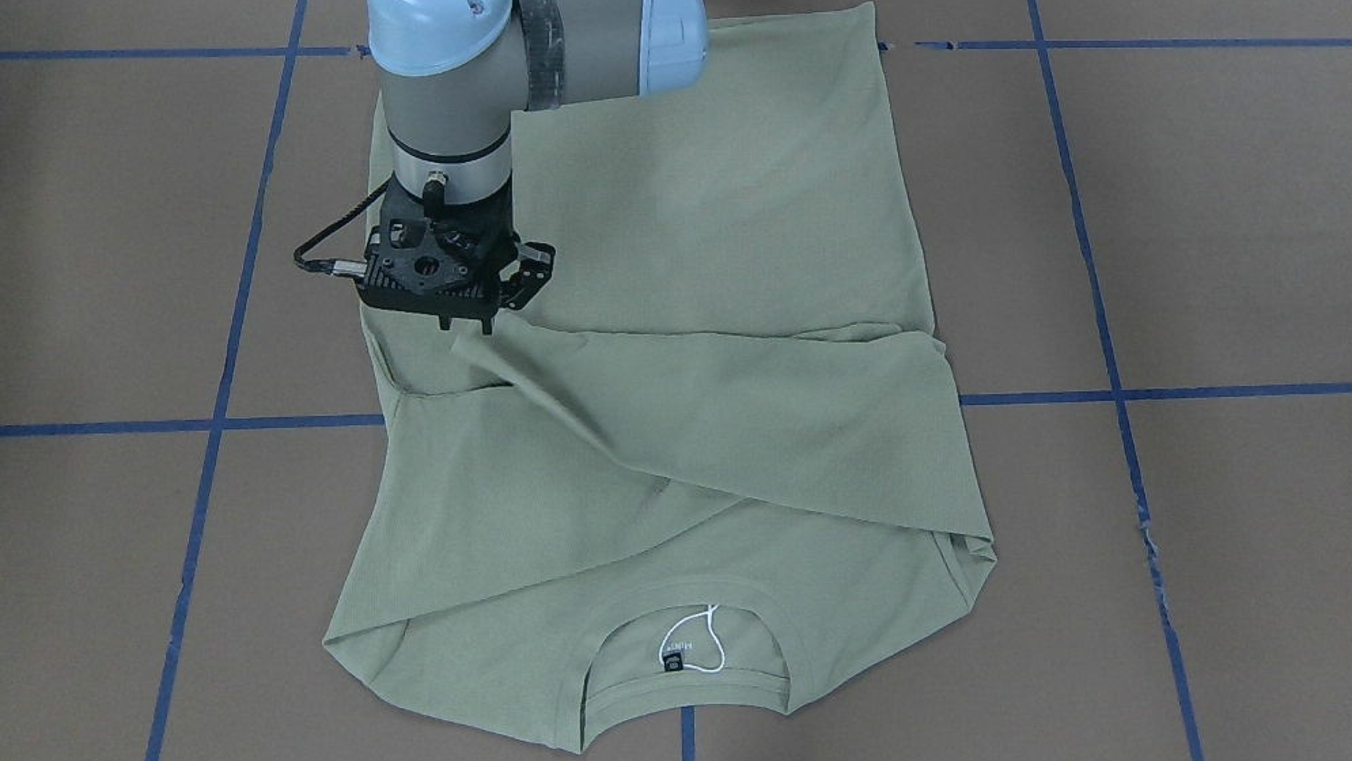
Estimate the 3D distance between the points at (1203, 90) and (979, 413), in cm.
46.1
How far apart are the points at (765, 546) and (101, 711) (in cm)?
52.4
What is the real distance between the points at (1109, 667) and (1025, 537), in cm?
11.7
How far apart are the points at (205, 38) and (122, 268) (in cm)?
26.4
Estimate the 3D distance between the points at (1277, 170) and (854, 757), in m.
0.71
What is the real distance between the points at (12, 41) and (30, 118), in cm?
10.7
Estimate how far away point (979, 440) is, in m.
0.84
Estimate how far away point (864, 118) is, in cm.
96.4
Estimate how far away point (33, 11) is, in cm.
97.9
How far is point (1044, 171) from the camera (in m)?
0.96
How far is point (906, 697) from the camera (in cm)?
74.6
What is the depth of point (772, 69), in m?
0.99
